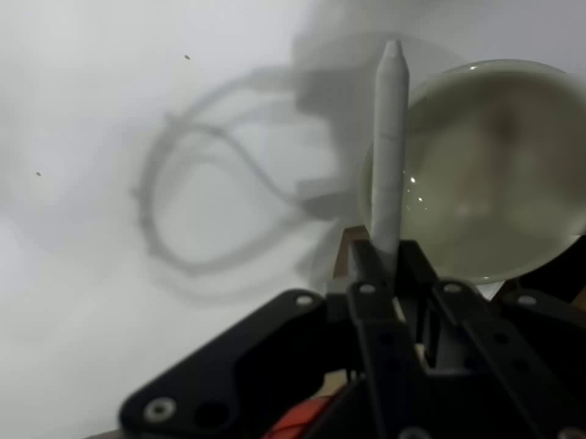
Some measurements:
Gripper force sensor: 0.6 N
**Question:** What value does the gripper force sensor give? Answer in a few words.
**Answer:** 0.6 N

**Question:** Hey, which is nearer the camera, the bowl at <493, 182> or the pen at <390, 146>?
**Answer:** pen

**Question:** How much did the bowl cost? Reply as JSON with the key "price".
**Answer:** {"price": "can't tell from the photo"}

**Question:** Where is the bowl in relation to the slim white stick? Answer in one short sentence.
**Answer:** The bowl is to the right of the slim white stick, partly behind it.

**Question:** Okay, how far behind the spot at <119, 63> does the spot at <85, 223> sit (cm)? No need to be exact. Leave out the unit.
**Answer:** 6

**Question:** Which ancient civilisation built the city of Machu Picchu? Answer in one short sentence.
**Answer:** Machu Picchu was built by the Inca.

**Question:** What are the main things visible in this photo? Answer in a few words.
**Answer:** A bowl, a white pen-like stick, a black gripper and a white surface.

